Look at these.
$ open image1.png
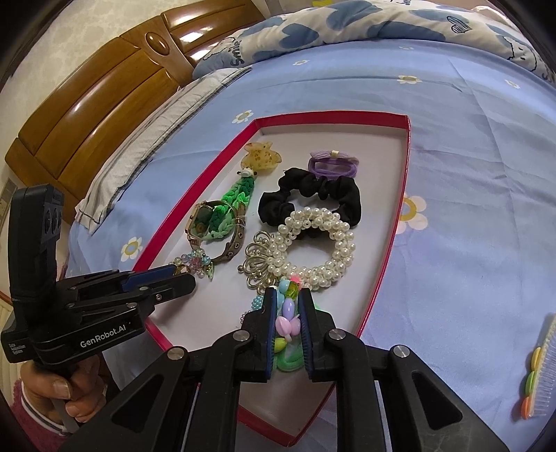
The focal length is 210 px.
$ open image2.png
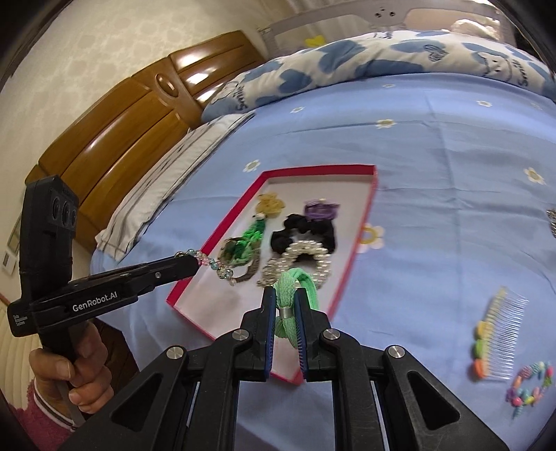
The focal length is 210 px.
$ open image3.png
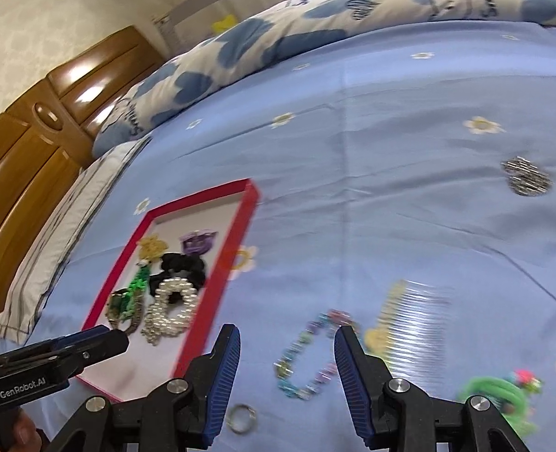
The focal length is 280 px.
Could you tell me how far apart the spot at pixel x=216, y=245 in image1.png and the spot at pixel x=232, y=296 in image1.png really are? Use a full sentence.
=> The real-world distance between the spot at pixel x=216, y=245 in image1.png and the spot at pixel x=232, y=296 in image1.png is approximately 5.8 cm.
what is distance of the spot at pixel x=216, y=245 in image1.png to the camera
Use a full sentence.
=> The depth at the spot at pixel x=216, y=245 in image1.png is 19.7 cm.
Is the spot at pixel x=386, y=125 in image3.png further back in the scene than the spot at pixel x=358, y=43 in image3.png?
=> no
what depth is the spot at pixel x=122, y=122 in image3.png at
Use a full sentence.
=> The spot at pixel x=122, y=122 in image3.png appears at a camera distance of 92.0 cm.
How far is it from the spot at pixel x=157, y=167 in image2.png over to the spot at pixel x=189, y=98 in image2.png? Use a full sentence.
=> The estimated distance from the spot at pixel x=189, y=98 in image2.png to the spot at pixel x=157, y=167 in image2.png is 52.6 cm.
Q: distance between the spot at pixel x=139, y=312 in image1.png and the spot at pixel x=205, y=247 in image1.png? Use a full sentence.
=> distance from the spot at pixel x=139, y=312 in image1.png to the spot at pixel x=205, y=247 in image1.png is roughly 10.5 cm
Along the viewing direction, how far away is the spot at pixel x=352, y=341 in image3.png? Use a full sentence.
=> Seen from the camera, the spot at pixel x=352, y=341 in image3.png lies at a depth of 10.0 cm.
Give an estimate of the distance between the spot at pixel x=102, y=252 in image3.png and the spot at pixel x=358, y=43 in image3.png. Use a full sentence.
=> The estimated distance from the spot at pixel x=358, y=43 in image3.png to the spot at pixel x=102, y=252 in image3.png is 80.5 cm.
